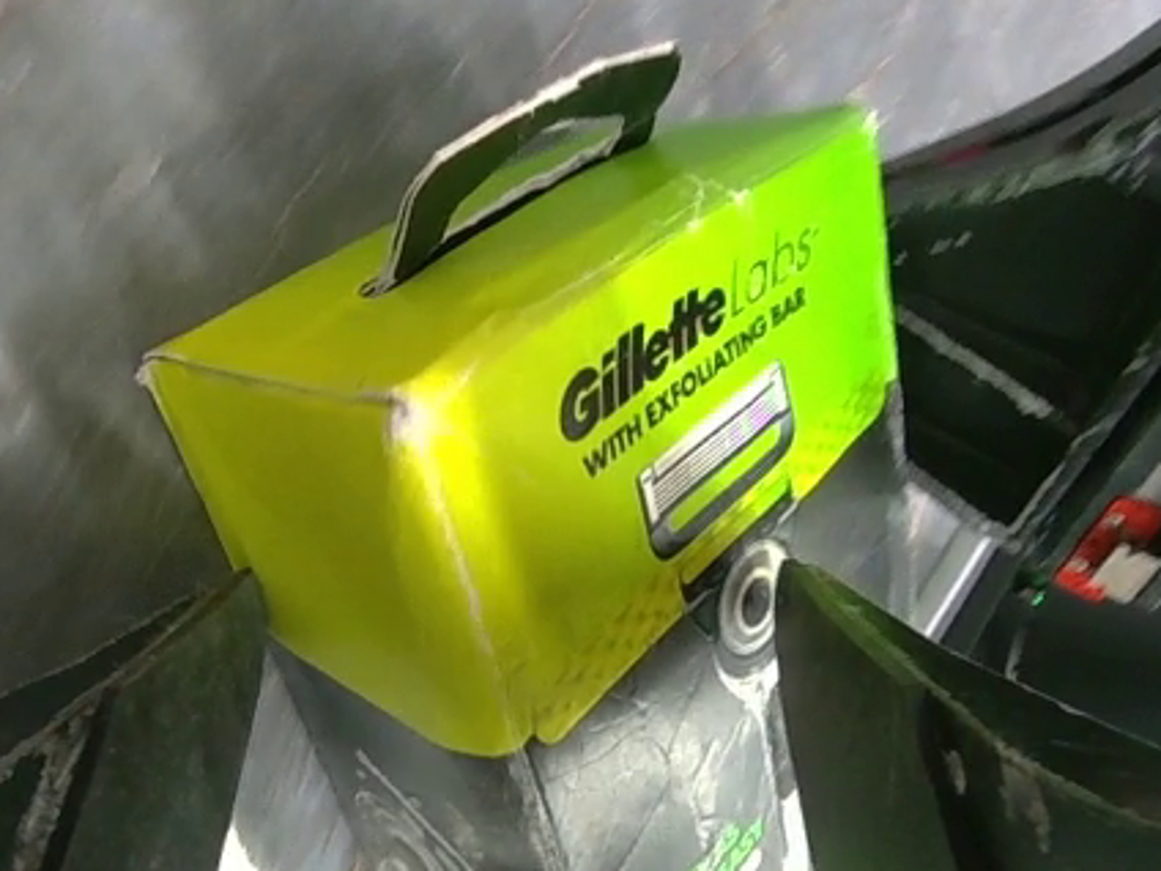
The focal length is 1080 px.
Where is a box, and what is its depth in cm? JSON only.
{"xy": [516, 450], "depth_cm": 11.1}
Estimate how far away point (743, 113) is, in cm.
22.7
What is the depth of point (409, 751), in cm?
13.7
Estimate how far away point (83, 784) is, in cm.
9.1
